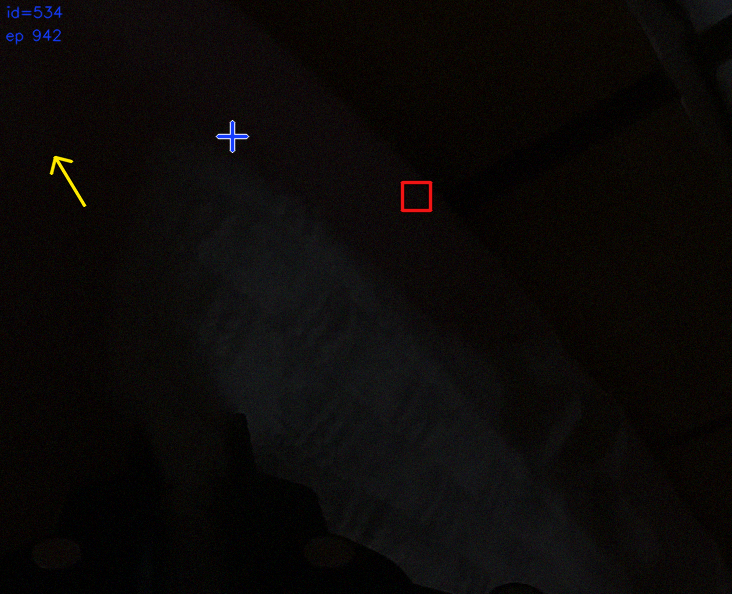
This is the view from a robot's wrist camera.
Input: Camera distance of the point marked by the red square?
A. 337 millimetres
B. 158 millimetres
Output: A. 337 millimetres
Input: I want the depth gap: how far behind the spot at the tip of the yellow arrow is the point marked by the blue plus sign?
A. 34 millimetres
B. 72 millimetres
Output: B. 72 millimetres
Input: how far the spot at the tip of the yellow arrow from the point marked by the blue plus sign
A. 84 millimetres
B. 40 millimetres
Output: A. 84 millimetres
